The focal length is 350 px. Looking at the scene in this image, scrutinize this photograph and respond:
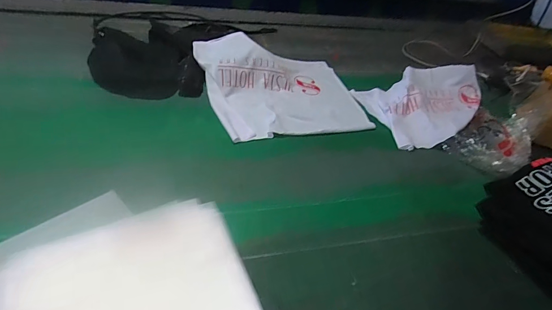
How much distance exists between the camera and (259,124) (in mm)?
739

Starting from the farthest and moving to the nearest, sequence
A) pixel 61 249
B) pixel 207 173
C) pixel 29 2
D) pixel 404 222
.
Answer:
pixel 29 2 > pixel 207 173 > pixel 404 222 > pixel 61 249

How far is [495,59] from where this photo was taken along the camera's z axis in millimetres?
1215

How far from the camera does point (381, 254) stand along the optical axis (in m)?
0.528

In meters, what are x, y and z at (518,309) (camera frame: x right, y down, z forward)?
(0.364, 0.232, 0.525)

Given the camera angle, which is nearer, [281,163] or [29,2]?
[281,163]

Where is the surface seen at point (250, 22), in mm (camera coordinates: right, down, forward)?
(-87, -460, 1214)

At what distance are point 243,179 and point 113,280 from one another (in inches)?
10.29

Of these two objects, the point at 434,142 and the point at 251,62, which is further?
the point at 251,62

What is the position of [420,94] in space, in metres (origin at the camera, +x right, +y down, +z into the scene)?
(0.345, -0.145, 0.836)

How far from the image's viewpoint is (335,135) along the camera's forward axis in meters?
0.746

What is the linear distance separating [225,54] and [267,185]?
368 millimetres

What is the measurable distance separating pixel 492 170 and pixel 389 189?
24.8 cm

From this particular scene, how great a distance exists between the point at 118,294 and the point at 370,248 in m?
0.357

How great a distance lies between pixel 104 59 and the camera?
797 millimetres

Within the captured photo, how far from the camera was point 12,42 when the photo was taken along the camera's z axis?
91.5 cm

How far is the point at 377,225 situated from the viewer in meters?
0.566

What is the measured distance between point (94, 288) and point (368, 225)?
0.402m

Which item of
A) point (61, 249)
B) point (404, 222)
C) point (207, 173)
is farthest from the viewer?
point (207, 173)

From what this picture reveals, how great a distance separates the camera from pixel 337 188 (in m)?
0.632

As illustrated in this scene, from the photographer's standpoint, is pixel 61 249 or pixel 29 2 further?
pixel 29 2

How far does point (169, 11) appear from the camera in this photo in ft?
3.677

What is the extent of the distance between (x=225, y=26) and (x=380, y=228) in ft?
2.713
